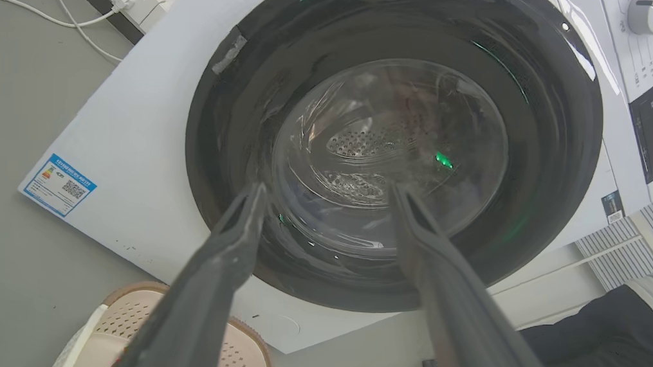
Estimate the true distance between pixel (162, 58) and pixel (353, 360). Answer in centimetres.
95.0 cm
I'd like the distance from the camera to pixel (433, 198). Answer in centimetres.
49.1 cm
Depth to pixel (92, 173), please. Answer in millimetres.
455 mm
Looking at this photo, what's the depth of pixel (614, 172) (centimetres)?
46.9 cm
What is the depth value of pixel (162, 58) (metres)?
0.349 m
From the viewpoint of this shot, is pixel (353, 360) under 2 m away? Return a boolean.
true
